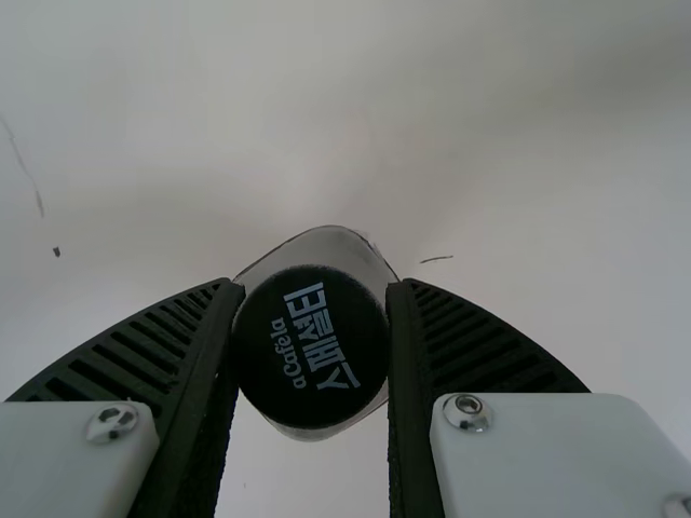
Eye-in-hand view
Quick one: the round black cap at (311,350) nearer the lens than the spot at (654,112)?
Yes
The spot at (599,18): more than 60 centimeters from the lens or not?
No
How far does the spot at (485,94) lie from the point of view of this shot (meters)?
0.307 meters
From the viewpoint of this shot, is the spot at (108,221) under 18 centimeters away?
No
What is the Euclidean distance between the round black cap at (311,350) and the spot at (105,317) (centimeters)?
23.1 centimeters
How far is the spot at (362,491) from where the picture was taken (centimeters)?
26.5 centimeters
